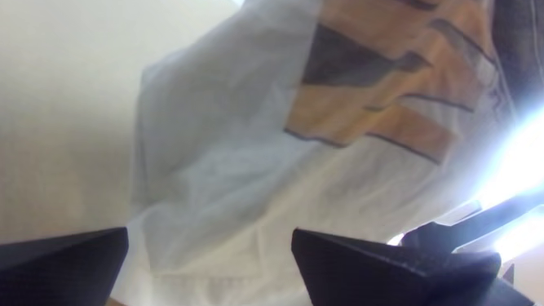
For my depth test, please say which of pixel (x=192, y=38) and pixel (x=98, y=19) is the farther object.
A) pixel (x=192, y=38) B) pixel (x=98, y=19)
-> A) pixel (x=192, y=38)
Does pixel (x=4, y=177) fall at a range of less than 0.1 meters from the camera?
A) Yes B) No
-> B) No
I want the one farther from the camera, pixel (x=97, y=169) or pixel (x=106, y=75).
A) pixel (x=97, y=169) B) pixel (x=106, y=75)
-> B) pixel (x=106, y=75)
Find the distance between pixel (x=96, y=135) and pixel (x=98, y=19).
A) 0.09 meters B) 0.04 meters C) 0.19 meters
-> C) 0.19 meters
